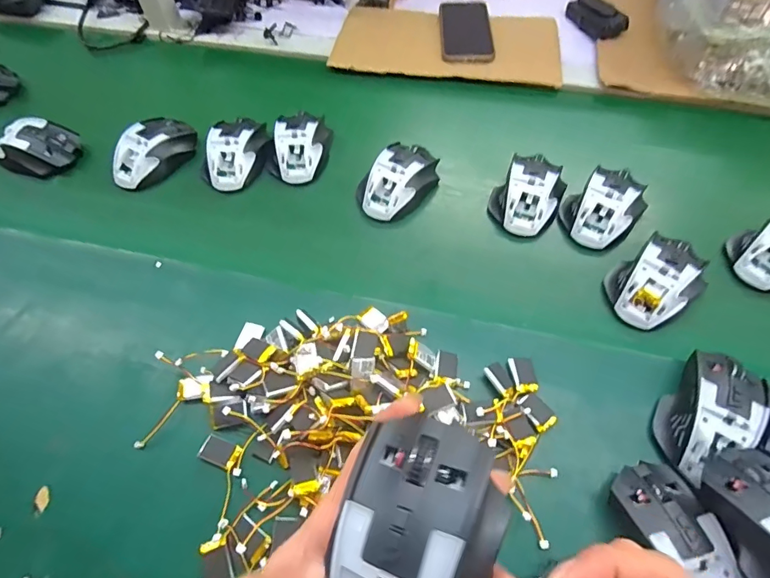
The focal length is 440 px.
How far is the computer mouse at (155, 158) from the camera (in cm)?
55.8
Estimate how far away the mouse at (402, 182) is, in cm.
52.4
